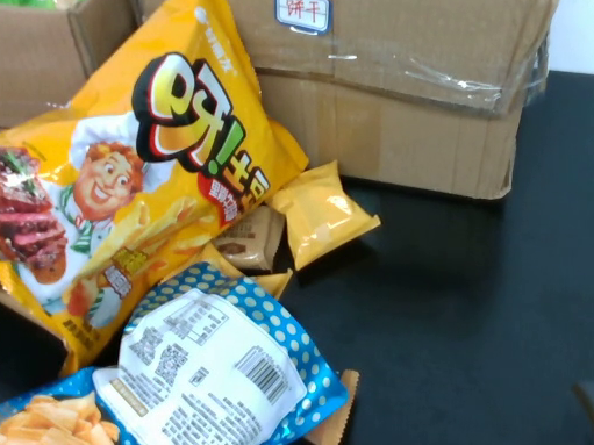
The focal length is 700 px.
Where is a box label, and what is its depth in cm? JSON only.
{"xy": [301, 11], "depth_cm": 47.2}
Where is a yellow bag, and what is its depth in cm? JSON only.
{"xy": [92, 199], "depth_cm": 41.4}
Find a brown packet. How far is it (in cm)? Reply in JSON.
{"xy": [249, 245], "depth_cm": 52.2}
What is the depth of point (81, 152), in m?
0.409
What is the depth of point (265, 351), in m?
0.401
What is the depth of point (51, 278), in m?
0.411
